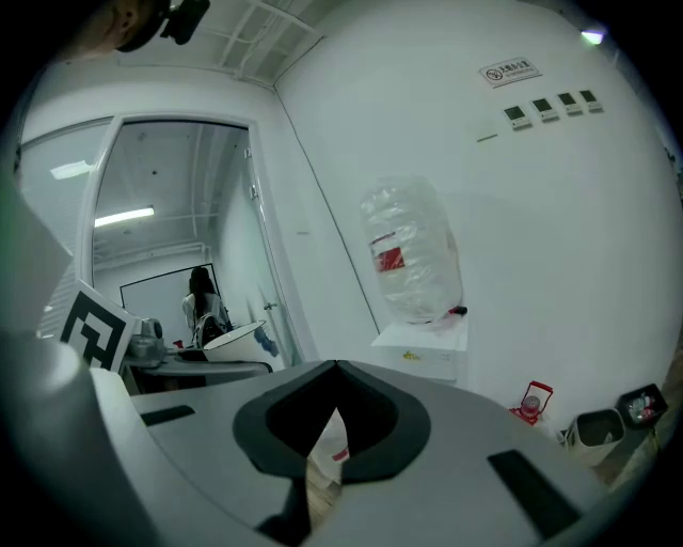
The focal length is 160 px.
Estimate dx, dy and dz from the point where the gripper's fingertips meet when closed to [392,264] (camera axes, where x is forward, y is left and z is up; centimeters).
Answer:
(34.3, -15.4, 8.6)

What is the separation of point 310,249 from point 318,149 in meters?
0.610

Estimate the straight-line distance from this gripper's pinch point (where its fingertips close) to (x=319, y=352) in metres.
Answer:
0.887

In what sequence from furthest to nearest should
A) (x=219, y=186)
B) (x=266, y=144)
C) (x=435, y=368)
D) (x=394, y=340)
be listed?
(x=219, y=186) > (x=266, y=144) > (x=394, y=340) > (x=435, y=368)

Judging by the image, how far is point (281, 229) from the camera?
869 millimetres

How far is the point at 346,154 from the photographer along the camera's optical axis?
705 millimetres

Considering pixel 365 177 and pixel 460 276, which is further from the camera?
pixel 365 177

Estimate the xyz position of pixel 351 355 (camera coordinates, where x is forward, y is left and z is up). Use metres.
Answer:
(0.980, -0.070, -0.514)

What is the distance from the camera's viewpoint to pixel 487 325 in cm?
47.8

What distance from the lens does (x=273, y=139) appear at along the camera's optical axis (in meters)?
0.893

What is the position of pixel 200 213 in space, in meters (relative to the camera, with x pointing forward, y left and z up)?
(2.449, 2.756, 1.228)

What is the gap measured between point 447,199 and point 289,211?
0.823 meters

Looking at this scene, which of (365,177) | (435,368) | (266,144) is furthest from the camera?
(266,144)

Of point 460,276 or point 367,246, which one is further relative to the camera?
point 367,246

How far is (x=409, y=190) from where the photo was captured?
1.273ft

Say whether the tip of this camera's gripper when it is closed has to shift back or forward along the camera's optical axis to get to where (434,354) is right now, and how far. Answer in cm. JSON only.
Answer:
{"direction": "forward", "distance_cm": 27.2}

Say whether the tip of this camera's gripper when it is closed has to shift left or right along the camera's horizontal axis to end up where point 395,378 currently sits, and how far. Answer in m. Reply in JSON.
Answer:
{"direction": "right", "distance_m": 0.036}

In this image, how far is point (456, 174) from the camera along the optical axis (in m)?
0.453

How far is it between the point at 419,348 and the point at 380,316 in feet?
1.234

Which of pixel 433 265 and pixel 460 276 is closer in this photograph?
pixel 433 265

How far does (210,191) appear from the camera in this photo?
7.106ft

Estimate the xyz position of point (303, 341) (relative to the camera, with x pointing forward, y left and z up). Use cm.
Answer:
(85.2, 20.7, -36.6)

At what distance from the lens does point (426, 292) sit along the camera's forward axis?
41.0cm

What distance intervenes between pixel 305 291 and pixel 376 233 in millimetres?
573

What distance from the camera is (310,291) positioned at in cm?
92.0

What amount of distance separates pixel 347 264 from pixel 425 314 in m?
0.499

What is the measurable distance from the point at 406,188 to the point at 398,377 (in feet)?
1.492
